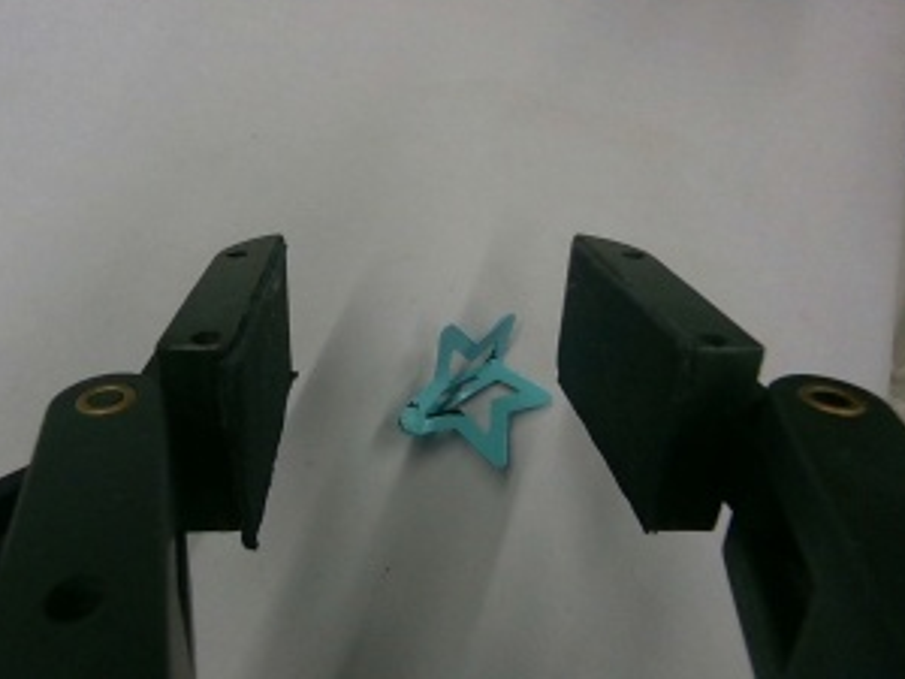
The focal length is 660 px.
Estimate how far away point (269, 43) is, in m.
0.148
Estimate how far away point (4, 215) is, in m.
0.125
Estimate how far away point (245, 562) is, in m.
0.104
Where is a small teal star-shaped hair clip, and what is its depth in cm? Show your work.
Location: (429, 414)
Endpoints: (440, 364), (531, 410)
Size in the image = sqrt((531 - 440)**2 + (410 - 364)**2) = 102 px
Physical size ~ 1.8 cm
Distance from the camera = focal length * physical size / size in the image = 660 * 1.8 / 102 = 11.6 cm
